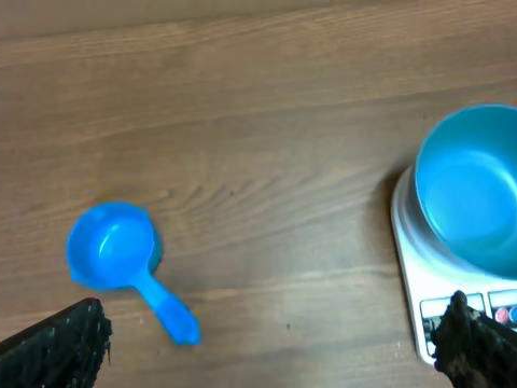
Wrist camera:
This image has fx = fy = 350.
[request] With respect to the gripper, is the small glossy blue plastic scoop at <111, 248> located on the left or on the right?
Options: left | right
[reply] left
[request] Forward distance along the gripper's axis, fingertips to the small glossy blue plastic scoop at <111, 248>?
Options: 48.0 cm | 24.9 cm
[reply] 24.9 cm
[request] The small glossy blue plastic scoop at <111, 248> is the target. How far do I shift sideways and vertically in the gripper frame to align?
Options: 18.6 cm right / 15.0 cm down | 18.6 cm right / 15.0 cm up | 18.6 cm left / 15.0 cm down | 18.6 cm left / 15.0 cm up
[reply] 18.6 cm left / 15.0 cm down
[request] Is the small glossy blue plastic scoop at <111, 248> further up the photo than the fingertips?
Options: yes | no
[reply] yes
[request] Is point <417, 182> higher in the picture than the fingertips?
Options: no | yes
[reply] yes
